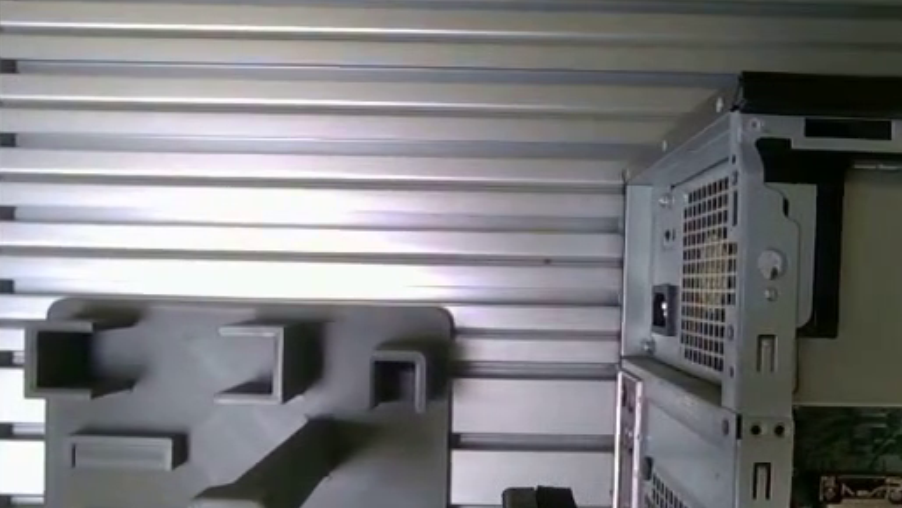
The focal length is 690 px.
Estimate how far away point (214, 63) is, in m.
0.372
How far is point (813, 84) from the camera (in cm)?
20.5
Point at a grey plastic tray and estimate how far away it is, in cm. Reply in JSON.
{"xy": [170, 409], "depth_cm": 36.9}
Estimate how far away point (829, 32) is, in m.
0.369
